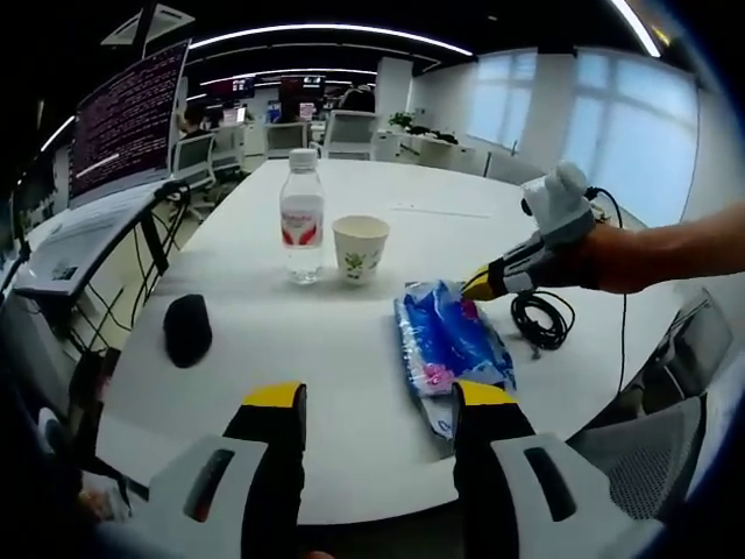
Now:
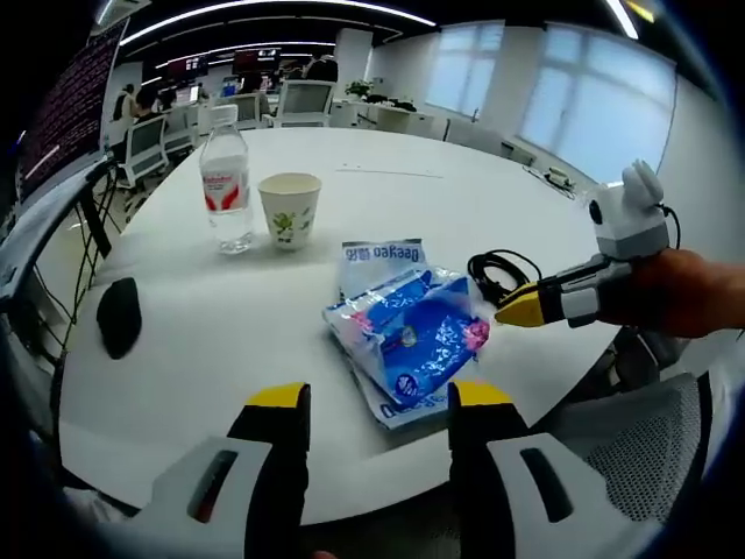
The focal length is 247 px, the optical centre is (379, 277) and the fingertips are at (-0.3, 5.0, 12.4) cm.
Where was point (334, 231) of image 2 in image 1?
[395, 269]
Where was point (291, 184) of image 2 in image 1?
[364, 228]
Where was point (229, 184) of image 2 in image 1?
[309, 223]
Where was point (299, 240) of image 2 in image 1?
[366, 277]
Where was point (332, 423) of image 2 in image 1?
[389, 439]
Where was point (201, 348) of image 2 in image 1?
[273, 368]
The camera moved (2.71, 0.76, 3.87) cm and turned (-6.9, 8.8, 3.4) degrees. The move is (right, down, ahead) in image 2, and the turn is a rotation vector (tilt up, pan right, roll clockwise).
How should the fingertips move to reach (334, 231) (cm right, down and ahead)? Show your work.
In image 1: (395, 269)
Lens distortion: small
Without the rotation = (395, 269) rotated by (6.9, -8.8, -3.4) degrees = (356, 239)
Parallax in x = 356 − 334 = 22 px
Pixels from centre = 356 − 379 = -23 px
Depth = (focal length × move right − pixels from centre × move ahead) / parallax = (247 × 2.71 − (-23) × 3.87) / 22 = (669.37 − (-89.01)) / 22 = 758.38 / 22 = 34.5 cm
Right of the camera ≈ -6.4 cm
Down from the camera ≈ -6.6 cm
From the fingertips = (right, down, depth) − fingertips = (-6.4, -6.6, 34.5) − (-0.3, 5.0, 12.4) = (-6.1, -11.6, 22.1) cm
Between the fingers? no
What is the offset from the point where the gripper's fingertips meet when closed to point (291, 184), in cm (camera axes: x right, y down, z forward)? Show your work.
In image 1: (364, 228)
Lens distortion: too large to triangulate
Depth ≈ 27.3 cm
Right of the camera ≈ -10.8 cm
Down from the camera ≈ -11.3 cm
From the fingertips = (right, down, depth) − fingertips = (-10.8, -11.3, 27.3) − (-0.3, 5.0, 12.4) = (-10.5, -16.3, 14.9) cm
Between the fingers? no
